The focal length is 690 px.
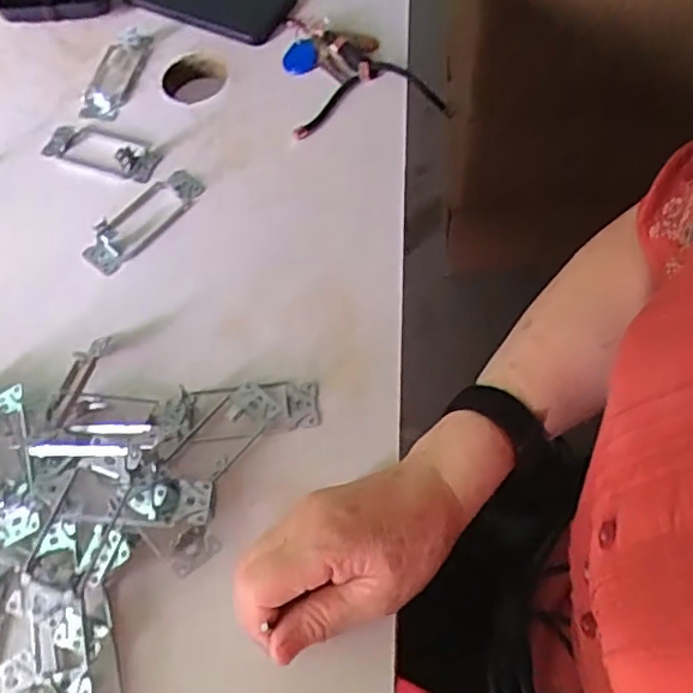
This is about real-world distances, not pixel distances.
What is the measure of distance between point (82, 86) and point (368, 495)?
459mm

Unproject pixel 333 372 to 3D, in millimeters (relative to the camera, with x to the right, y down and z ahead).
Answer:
(-9, 18, 475)

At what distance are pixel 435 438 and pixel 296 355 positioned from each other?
123 mm

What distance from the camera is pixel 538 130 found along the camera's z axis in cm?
95.3

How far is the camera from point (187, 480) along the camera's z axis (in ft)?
1.42

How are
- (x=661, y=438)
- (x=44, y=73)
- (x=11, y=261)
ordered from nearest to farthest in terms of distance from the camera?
(x=661, y=438) → (x=11, y=261) → (x=44, y=73)

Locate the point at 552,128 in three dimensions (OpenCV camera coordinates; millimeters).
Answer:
(288, -305, 964)

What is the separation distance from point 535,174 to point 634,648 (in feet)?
2.79

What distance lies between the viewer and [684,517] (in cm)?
26.0

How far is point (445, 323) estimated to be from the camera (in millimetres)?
1252

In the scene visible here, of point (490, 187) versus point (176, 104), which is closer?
point (176, 104)

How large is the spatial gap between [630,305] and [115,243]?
36.8cm

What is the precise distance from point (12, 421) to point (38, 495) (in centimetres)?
7.5

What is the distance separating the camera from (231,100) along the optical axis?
0.57m

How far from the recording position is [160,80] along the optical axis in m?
0.60

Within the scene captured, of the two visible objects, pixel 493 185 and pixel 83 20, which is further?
pixel 493 185

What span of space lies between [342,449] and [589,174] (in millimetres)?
776

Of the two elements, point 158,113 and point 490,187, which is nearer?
point 158,113

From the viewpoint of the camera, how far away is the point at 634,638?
0.26m

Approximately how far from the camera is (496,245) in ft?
3.51

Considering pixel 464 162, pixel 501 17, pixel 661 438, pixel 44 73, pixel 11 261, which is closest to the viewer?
pixel 661 438

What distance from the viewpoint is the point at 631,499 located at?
291 mm

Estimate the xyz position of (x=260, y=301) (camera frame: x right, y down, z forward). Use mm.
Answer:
(-63, -33, 507)
